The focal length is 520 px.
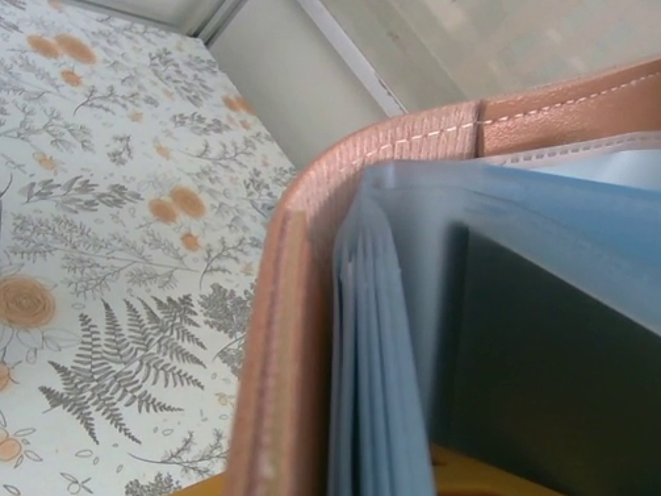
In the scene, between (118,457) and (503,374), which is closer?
(503,374)

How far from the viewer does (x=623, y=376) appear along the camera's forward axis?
0.068 m

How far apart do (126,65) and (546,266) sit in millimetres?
635

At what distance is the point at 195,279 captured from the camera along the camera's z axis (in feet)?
1.551

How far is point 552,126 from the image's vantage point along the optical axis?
0.338ft

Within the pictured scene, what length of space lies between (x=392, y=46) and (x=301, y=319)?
79.3 centimetres

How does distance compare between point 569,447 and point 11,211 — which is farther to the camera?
point 11,211

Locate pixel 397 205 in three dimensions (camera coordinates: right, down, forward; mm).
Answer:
(11, -7, 83)

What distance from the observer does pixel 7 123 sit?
42.8 cm

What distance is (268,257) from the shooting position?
0.235 ft

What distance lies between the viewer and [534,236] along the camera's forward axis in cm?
7.7

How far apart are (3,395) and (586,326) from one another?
0.329 metres

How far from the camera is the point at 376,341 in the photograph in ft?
0.206

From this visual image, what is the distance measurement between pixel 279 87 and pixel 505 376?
84.3 cm

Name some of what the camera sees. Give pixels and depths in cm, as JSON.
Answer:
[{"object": "table", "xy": [105, 216], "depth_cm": 44.2}, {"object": "card holder", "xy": [272, 347], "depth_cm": 6.1}]

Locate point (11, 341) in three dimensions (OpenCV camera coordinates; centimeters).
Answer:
(-19.7, 5.8, 32.2)

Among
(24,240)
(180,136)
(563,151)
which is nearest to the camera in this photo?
(563,151)

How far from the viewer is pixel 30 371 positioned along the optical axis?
1.046 ft
